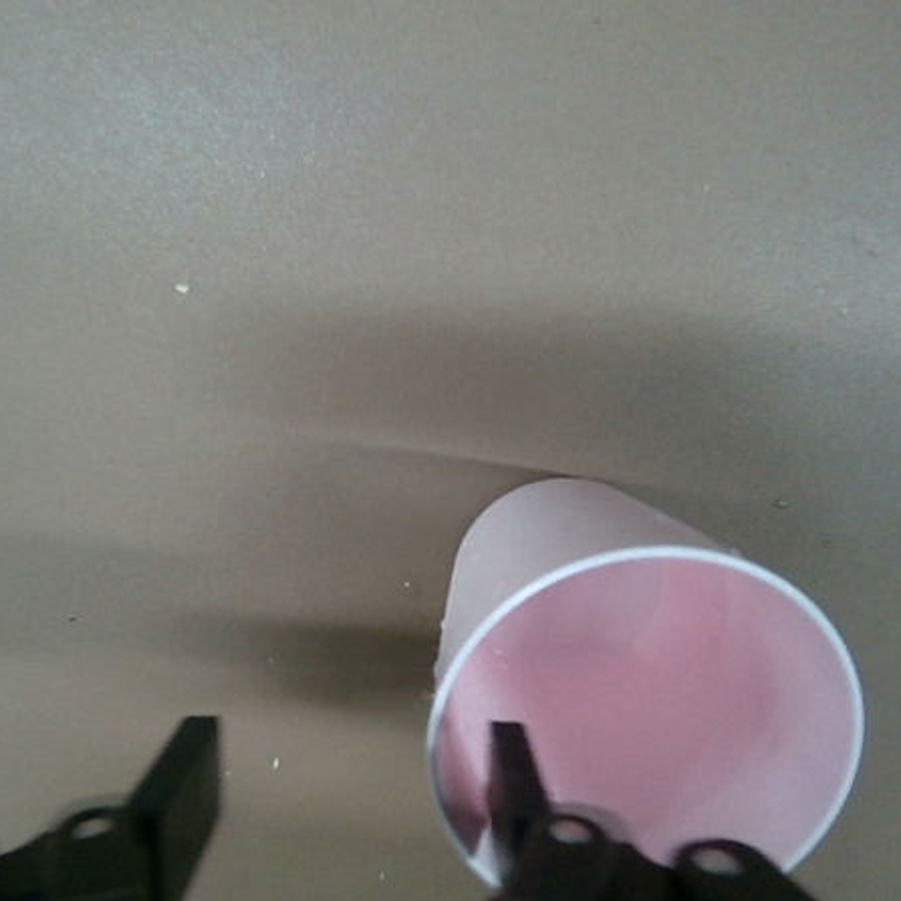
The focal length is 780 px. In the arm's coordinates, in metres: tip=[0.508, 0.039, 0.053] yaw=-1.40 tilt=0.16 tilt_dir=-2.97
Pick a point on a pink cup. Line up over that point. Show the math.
Pink cup: pixel (684, 694)
Spot straight below the gripper: (365, 656)
Gap right in the picture ~ 0.077 m
Gap up in the picture ~ 0.008 m, ignoring height (the point only appears below the landing spot because of the viewpoint)
Picture right, in the arm's axes = (cos(yaw), sin(yaw)) = (cos(-1.40), sin(-1.40)) = (0.170, -0.985)
Picture up, in the arm's axes = (-sin(yaw), cos(yaw)) = (0.985, 0.170)
Move = gap right * picture right + gap up * picture up = 0.077 * (0.170, -0.985) + 0.008 * (0.985, 0.170) = (0.021, -0.074) m
Target = tip + move = (0.508, 0.039) + (0.021, -0.074) = (0.529, -0.035) m
Distance to move = sqrt(0.021**2 + (-0.074)**2) = 0.077 m
Already lined up (within 0.02 m)? 0.077 >= 0.02, so no
